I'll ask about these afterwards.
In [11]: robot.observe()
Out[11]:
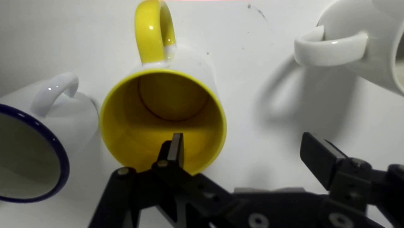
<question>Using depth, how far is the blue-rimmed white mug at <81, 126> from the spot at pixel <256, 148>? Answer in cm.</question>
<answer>19.4 centimetres</answer>
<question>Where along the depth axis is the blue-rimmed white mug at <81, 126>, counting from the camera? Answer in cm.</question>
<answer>19.8 centimetres</answer>
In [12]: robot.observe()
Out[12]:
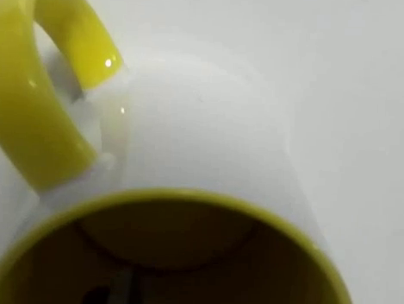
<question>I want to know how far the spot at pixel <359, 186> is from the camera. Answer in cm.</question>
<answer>21.8 centimetres</answer>
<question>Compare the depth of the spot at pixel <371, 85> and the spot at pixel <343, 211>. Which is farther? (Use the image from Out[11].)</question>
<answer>the spot at pixel <371, 85></answer>
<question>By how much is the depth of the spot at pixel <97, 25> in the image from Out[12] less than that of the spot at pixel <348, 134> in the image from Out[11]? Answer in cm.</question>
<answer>7.7 centimetres</answer>
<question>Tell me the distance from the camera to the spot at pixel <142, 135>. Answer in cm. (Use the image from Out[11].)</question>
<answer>19.2 centimetres</answer>
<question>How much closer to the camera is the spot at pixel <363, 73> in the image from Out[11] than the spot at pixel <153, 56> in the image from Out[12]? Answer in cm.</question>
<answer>4.8 centimetres</answer>
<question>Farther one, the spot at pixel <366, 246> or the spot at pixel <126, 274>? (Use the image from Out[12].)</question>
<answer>the spot at pixel <366, 246></answer>
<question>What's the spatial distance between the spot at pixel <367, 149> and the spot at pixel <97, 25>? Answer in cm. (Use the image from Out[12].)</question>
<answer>10.2 centimetres</answer>
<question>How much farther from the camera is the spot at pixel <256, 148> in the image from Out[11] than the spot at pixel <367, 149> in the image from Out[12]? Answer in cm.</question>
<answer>5.3 centimetres</answer>
